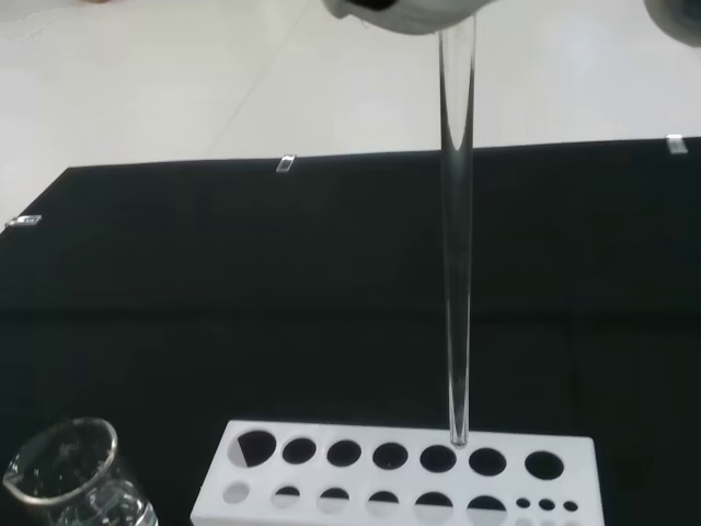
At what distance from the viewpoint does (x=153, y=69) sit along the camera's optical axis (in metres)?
3.375

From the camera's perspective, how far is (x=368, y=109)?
2.627 m

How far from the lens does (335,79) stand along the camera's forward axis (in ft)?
9.577

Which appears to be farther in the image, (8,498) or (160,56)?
(160,56)

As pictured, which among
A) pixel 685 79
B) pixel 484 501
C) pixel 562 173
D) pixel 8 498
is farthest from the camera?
pixel 685 79

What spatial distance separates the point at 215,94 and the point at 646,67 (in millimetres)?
1776

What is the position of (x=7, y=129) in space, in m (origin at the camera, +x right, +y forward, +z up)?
(-1.527, 2.978, 0.593)

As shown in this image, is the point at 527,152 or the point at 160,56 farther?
the point at 160,56

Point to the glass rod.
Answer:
(458, 240)

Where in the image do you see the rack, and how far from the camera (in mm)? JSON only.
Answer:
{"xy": [329, 506], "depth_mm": 378}

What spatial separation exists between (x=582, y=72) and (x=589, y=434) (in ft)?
6.243

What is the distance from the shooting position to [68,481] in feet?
1.528

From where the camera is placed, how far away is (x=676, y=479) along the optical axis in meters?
0.461

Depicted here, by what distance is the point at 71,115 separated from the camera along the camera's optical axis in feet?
9.926

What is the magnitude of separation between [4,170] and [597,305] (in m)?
2.596

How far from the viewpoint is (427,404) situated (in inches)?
21.36

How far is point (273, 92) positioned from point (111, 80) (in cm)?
96.8

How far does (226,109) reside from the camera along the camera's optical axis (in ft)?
9.376

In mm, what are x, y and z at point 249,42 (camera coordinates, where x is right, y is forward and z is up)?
(-546, 3519, 1163)
